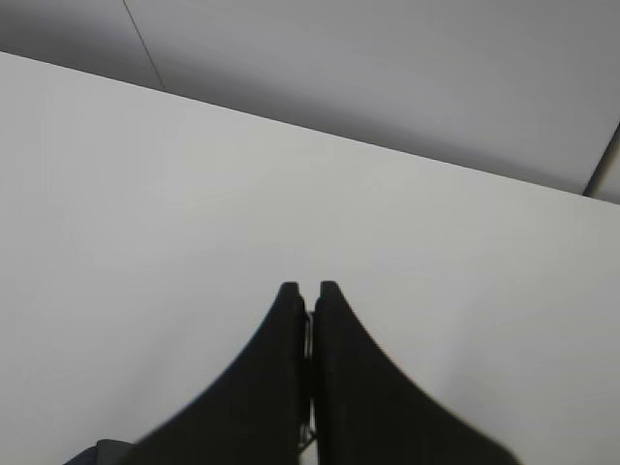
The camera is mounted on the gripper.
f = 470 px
Between the point at <134, 294> and the point at <444, 359>, the more distant from the lens is the point at <134, 294>.
Between the point at <195, 77> and the point at <446, 195>, the more distant from the lens is the point at <195, 77>.
The distance from the camera to the point at <439, 262> is 30.2 cm.
Straight-line distance, the point at <195, 77> to the point at <446, 195>: 27.5 cm.
Measured in 3D, the distance from the point at <134, 294> to the point at <439, 262> is 20.4 cm.
